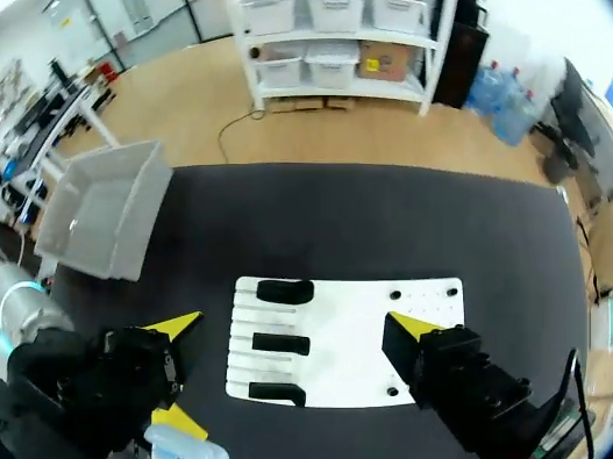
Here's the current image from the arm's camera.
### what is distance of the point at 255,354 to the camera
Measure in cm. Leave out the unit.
26

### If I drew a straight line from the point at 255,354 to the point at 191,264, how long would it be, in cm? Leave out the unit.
16

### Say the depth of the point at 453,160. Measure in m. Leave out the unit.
1.26

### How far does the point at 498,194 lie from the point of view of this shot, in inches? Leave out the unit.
13

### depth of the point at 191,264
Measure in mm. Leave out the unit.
326

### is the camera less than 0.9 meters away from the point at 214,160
No

